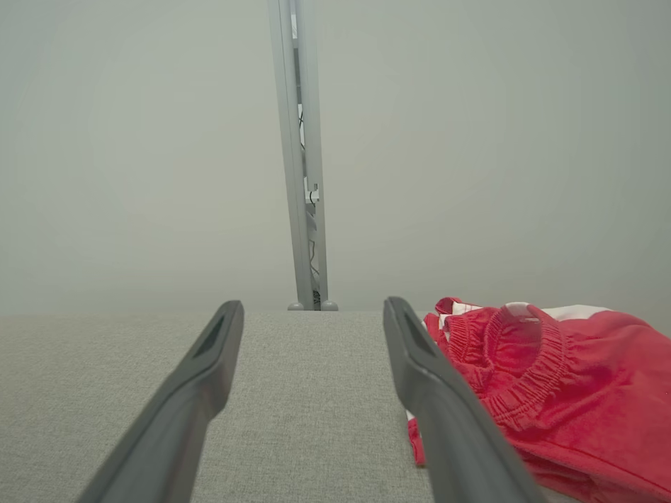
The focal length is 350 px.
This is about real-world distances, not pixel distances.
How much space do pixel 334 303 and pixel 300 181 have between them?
27.4cm

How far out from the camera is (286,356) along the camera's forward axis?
1.191 ft

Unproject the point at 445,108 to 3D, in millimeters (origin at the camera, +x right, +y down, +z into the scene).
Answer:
(195, -256, 657)

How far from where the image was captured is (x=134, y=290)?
2.583 ft

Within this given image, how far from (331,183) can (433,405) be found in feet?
2.169

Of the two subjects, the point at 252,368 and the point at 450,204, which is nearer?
the point at 252,368

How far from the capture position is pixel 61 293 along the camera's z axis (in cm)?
80.4

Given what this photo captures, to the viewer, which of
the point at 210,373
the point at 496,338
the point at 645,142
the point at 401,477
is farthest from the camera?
the point at 645,142

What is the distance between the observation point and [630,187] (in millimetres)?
655

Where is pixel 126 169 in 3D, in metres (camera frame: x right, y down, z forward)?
(-0.446, -0.175, 0.719)

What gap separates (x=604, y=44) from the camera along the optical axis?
0.604m

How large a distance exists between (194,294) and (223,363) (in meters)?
0.762

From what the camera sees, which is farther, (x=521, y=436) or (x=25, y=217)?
(x=25, y=217)

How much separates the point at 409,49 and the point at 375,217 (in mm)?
298

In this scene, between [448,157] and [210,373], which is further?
[448,157]

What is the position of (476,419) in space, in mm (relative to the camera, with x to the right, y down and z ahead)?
(27, 32, 66)

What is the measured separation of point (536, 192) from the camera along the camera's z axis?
67.6 centimetres

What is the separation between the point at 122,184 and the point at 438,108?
2.154 ft

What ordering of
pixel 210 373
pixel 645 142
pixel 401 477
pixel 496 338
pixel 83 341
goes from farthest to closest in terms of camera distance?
pixel 645 142 > pixel 83 341 > pixel 496 338 > pixel 401 477 > pixel 210 373

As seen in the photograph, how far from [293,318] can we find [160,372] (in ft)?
0.576

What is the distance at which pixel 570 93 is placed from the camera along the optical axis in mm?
628

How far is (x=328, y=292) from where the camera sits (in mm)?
771

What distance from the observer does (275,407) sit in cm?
28.8
